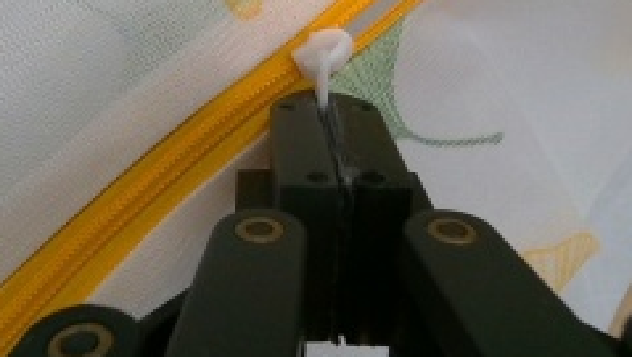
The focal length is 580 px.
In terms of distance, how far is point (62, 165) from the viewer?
9.4cm

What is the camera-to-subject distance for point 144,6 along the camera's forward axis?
0.11 m

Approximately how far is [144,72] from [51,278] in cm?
3.9

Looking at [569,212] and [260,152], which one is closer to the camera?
[260,152]

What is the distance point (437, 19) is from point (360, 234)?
0.10 meters

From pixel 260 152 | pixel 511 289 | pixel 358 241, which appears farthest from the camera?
pixel 260 152

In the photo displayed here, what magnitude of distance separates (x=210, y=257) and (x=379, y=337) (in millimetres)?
32

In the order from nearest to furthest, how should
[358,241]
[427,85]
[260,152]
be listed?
[358,241], [260,152], [427,85]

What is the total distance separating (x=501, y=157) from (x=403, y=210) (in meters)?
0.09

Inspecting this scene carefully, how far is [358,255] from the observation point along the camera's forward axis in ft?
0.28

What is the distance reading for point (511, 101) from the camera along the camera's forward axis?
172mm

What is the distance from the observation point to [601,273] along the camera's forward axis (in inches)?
7.19

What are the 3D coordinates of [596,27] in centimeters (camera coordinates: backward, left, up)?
(-19.2, -9.1, 4.9)

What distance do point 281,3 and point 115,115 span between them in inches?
1.77

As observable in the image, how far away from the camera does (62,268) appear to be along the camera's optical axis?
9.3 centimetres

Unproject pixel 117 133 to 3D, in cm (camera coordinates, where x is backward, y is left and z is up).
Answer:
(-9.8, 3.5, 0.8)

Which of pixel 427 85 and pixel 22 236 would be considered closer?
pixel 22 236

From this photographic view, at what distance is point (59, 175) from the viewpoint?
9.3 centimetres

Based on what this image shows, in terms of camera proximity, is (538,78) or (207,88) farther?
(538,78)

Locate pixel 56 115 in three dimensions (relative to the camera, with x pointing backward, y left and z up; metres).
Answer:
(-0.100, 0.047, 0.011)

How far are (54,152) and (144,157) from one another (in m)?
0.01

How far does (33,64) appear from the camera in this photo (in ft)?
0.35

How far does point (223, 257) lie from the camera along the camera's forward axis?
2.72 inches
